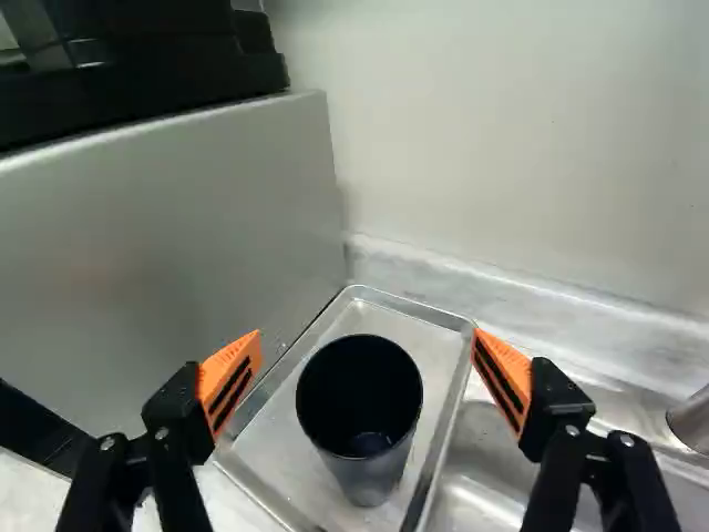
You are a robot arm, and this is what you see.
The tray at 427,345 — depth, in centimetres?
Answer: 40.5 centimetres.
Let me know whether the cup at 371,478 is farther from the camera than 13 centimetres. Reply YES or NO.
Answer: YES.
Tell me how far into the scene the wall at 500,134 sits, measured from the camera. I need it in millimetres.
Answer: 303 millimetres.
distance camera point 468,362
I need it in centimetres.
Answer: 35.4 centimetres.
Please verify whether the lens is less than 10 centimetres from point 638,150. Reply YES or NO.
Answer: NO.
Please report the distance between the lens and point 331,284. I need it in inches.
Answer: 17.1 inches.
